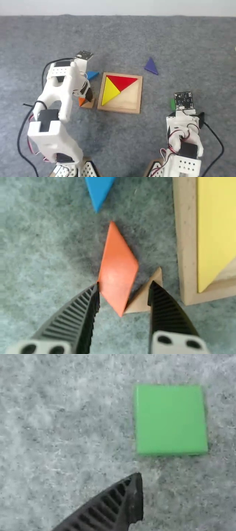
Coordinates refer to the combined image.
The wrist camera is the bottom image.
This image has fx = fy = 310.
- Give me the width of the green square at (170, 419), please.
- I'd say 3.7 centimeters.
